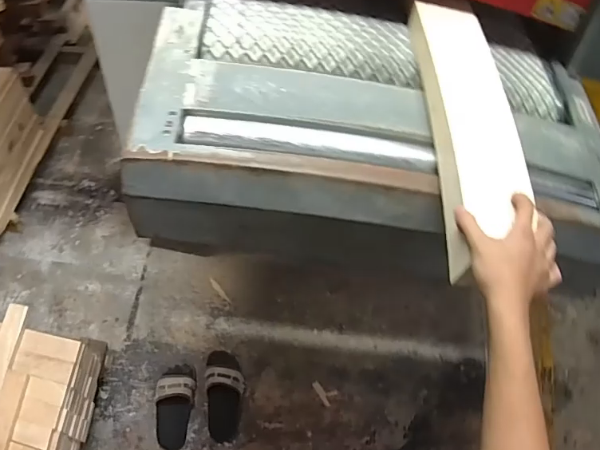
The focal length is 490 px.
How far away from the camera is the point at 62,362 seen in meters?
1.045

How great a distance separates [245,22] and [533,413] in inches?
26.73

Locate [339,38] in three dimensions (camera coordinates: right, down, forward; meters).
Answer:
(0.079, -0.305, 0.770)

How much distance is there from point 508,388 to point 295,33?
23.65 inches

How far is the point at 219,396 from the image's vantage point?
4.477 ft

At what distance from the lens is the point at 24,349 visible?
104.7cm

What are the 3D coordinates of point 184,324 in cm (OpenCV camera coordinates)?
(-35.7, 31.0, 148.0)

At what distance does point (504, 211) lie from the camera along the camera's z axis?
54.4 centimetres

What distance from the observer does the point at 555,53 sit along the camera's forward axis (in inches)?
35.30

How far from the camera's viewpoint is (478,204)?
543 mm

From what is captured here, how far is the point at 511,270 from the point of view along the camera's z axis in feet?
1.538

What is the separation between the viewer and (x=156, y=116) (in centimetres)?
63.9

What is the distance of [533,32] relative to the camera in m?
0.888

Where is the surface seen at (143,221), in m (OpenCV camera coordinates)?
(-0.221, -0.006, 0.674)
